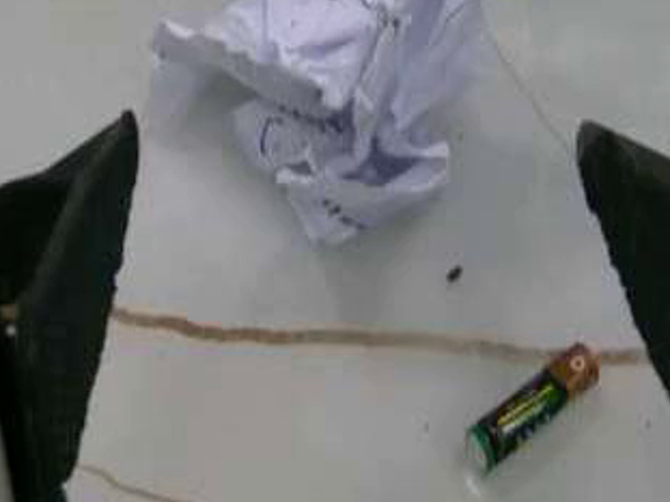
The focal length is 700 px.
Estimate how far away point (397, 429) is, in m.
0.210
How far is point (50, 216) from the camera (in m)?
0.107
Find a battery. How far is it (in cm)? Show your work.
Position in the image: (535, 410)
Edges: (481, 449), (593, 354)
Apparent size = √((593 − 481)² + (449 − 354)²) = 147 px
True size ≈ 4.5 cm
Depth = focal length × true size / apparent size = 700 × 4.5 / 147 = 21.4 cm
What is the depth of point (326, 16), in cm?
28.8
